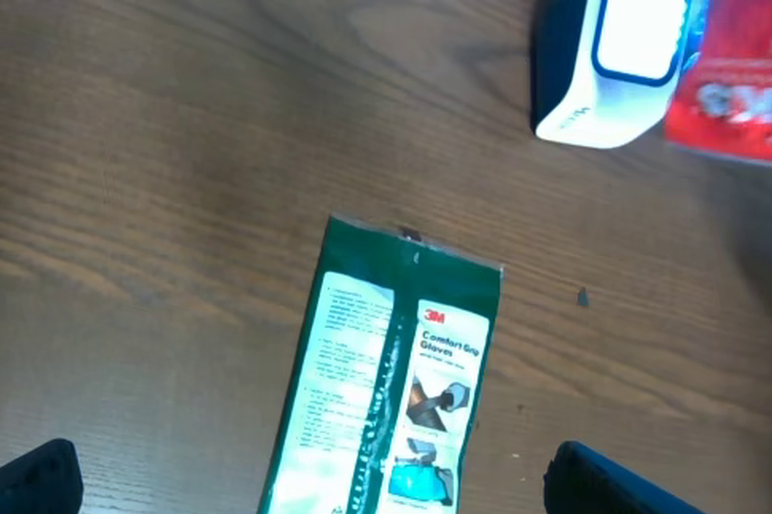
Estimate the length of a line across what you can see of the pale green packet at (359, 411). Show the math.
True size: about 13.0 cm
Endpoints: (289, 394), (467, 437)
Apparent size = sqrt((467 - 289)^2 + (437 - 394)^2) = 183 px
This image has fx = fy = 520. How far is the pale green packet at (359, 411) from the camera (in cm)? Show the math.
Distance from the camera = focal length * true size / apparent size = 520 * 13.0 / 183 = 36.9 cm
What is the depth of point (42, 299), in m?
0.326
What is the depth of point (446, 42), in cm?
42.2
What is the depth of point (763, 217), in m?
0.475
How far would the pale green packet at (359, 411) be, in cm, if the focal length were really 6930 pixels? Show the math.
Distance from the camera = focal length * true size / apparent size = 6930 * 13.0 / 183 = 492.3 cm
